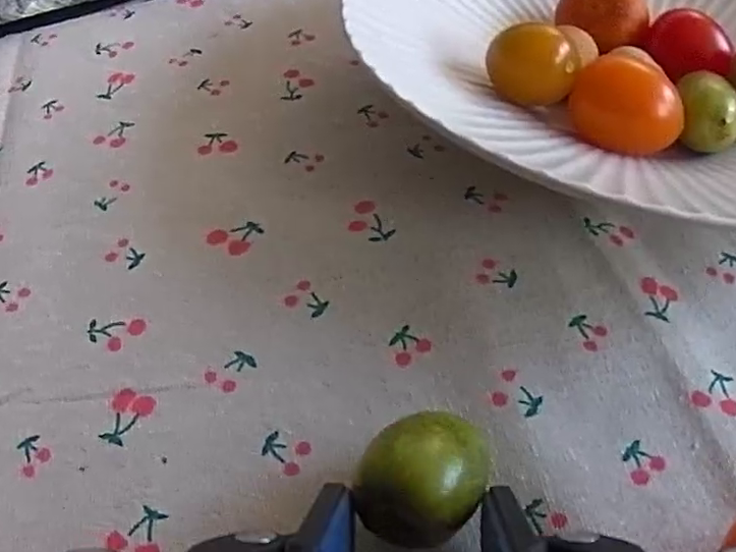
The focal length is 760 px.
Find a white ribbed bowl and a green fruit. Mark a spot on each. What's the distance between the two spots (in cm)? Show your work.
White ribbed bowl: at (426, 0), depth ≈ 26.4 cm
Green fruit: at (426, 468), depth ≈ 15.1 cm
Difference in the image plane ≈ 15.0 cm
Depth difference = 26.4 - 15.1 = 11.3 cm
Distance = √(difference in the image plane² + depth difference²) = √(15.0² + 11.3²) = 18.8 cm
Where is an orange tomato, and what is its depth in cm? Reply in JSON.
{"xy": [623, 106], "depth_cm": 22.7}
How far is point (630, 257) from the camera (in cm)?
22.7
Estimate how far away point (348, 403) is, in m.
0.19
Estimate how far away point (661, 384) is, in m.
0.20
